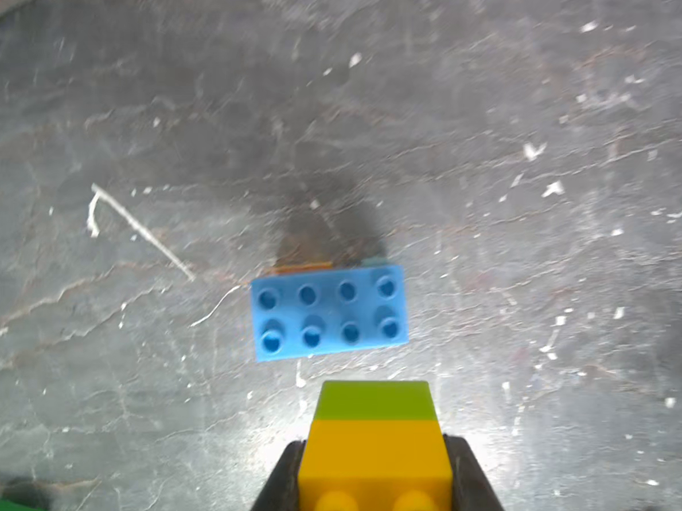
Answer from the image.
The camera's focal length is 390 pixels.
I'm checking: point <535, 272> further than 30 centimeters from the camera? Nope
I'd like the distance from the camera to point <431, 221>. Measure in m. It's 0.215 meters away.
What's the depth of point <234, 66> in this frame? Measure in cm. I'd estimate 21.3 centimeters.
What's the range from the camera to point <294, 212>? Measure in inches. Looks like 8.5 inches.
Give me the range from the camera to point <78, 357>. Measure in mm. Estimated at 222 millimeters.
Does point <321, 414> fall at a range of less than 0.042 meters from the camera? Nope
